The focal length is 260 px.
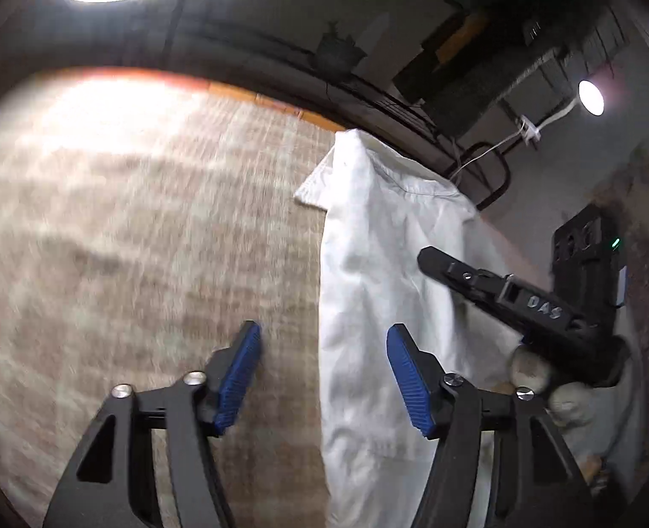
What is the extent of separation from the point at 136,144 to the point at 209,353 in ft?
0.476

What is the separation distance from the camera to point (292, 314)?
0.134 meters

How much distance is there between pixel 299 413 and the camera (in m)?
0.110

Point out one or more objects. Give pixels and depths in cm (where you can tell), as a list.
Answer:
- white shirt (377, 290)
- beige woven table cover (129, 247): 10.3 cm

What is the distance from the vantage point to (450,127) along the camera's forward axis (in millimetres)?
664

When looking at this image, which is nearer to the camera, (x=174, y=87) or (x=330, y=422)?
(x=330, y=422)

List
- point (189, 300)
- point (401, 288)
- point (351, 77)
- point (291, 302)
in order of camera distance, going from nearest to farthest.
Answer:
point (189, 300), point (291, 302), point (401, 288), point (351, 77)

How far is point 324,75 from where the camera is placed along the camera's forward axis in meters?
0.716

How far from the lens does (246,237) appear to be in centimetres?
14.1

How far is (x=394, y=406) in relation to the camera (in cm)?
12.8

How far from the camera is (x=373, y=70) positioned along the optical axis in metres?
1.062

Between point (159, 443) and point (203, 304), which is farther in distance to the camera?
point (203, 304)

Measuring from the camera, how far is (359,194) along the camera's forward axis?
18.1cm

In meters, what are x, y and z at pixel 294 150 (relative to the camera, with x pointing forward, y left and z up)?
(0.200, 0.025, 0.093)

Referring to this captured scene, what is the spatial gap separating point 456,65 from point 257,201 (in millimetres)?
861

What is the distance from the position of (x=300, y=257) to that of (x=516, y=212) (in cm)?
167.9

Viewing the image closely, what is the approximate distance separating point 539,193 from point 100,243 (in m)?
1.788

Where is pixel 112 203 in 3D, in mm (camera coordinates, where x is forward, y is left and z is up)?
(106, 116, 33)
